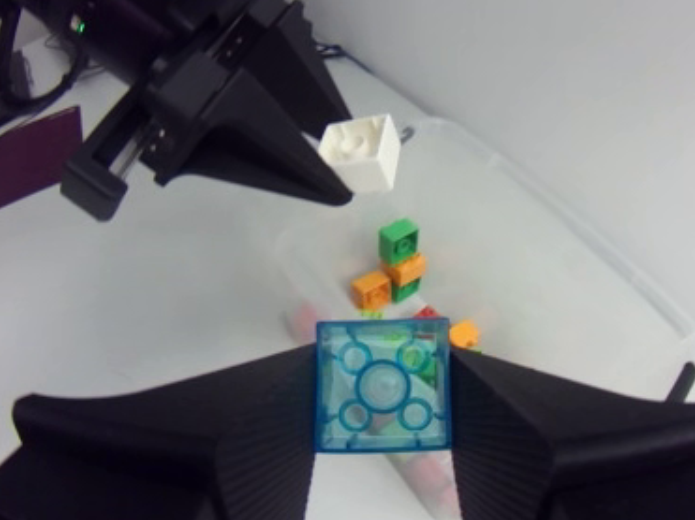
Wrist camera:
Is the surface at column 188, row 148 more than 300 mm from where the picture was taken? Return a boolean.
False
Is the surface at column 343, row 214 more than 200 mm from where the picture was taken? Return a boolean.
True
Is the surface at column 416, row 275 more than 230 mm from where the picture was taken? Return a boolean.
True
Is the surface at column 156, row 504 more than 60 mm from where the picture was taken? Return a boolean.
False
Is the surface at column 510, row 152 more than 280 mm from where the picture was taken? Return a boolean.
True
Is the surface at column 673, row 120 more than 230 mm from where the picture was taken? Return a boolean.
True
